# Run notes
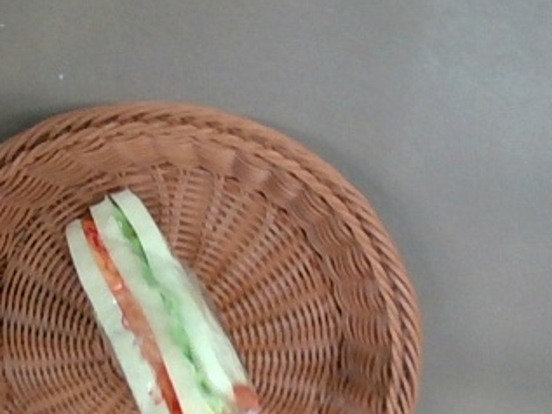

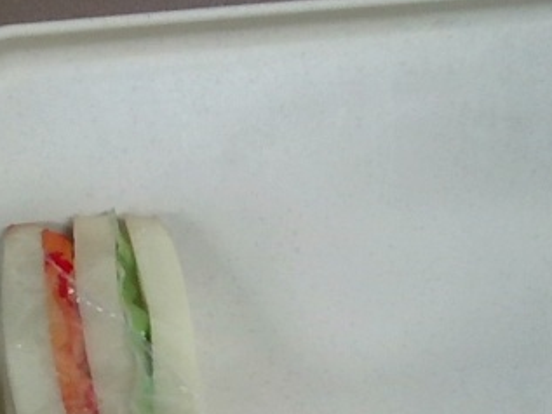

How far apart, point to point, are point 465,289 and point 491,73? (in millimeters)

approx. 72 millimetres

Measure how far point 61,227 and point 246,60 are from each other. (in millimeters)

approx. 77 millimetres

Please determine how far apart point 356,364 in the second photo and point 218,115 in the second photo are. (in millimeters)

approx. 95 millimetres

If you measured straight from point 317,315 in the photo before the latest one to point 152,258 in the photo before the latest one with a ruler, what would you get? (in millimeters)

approx. 117 millimetres

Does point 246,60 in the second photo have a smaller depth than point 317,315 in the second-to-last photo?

yes

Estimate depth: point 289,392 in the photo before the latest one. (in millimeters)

approx. 413 millimetres

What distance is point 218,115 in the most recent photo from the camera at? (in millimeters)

approx. 216 millimetres

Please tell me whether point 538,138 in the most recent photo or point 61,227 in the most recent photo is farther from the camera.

point 538,138 in the most recent photo

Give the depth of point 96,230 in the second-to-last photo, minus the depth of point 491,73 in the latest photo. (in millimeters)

123 millimetres

